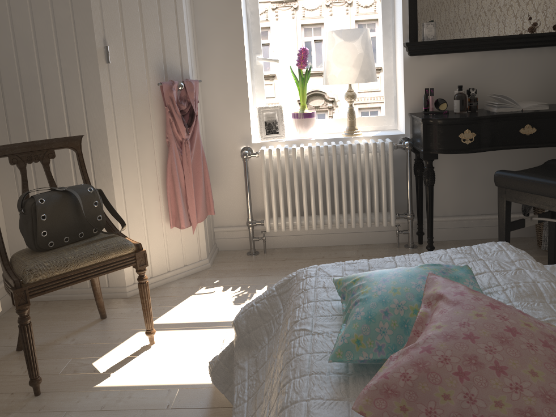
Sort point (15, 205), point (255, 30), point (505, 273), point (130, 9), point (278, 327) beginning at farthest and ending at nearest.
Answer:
point (255, 30) > point (15, 205) > point (130, 9) > point (278, 327) > point (505, 273)

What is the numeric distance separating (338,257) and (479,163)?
3.44ft

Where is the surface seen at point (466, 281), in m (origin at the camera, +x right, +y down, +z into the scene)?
(0.43, 0.17, 1.17)

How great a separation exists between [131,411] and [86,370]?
1.21 feet

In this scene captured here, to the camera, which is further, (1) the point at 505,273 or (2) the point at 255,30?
(2) the point at 255,30

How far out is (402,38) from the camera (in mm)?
2919

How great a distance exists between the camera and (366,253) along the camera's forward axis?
10.1 feet

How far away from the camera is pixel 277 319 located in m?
1.57

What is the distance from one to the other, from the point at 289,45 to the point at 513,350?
2696 mm

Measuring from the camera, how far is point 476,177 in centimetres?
310

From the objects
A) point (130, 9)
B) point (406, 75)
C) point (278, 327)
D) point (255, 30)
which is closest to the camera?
point (278, 327)

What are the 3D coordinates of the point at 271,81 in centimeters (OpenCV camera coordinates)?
(-5, -84, 325)

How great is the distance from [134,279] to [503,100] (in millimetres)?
2258

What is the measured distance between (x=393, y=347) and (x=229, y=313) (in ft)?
4.95

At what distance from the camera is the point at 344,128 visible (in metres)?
3.32

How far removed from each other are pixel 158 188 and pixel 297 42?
4.32ft

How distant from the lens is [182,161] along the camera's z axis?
2.76 m

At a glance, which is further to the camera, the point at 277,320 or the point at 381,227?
the point at 381,227

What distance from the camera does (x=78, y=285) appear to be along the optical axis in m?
2.72

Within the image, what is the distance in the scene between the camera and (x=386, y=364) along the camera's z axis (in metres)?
0.93

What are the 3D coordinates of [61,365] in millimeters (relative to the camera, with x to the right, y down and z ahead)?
(-885, 639, 2118)

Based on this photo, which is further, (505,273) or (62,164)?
(62,164)

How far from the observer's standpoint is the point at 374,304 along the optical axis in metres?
1.11
